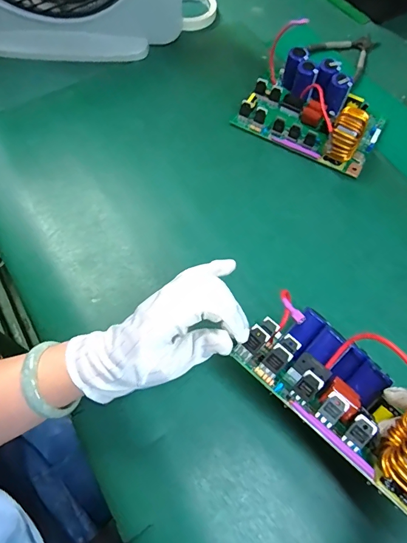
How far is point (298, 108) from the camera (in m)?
0.512
